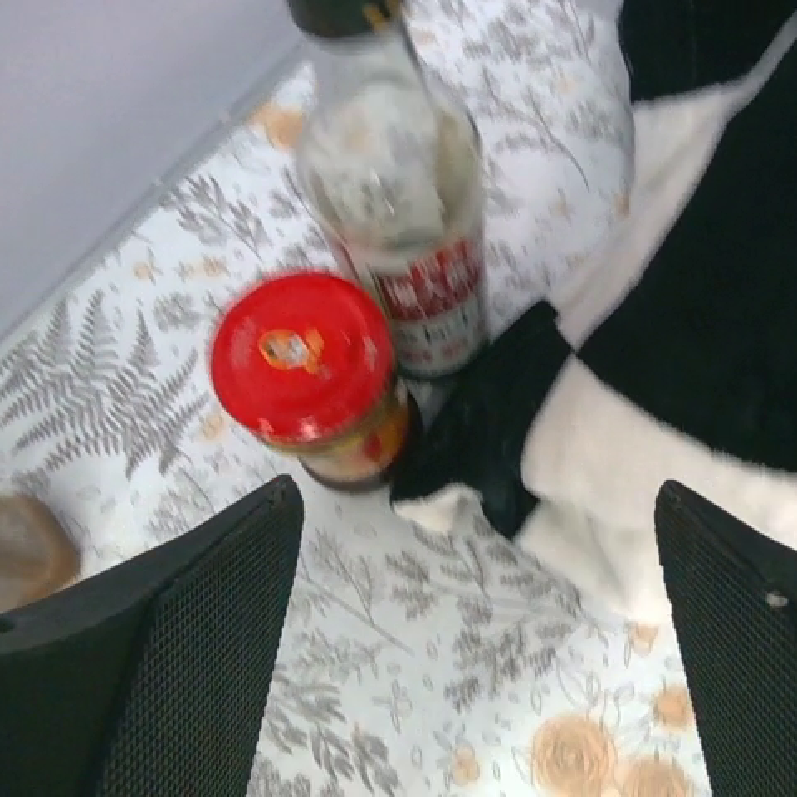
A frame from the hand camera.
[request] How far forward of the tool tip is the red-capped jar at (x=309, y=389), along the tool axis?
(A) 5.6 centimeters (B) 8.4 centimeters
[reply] B
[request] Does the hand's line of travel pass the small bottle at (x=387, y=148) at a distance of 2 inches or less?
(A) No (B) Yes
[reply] B
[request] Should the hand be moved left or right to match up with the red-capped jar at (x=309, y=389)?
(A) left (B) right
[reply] A
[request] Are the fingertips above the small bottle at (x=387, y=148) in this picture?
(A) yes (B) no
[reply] B
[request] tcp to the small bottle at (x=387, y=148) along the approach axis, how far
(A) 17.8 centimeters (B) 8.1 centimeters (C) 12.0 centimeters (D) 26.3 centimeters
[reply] C
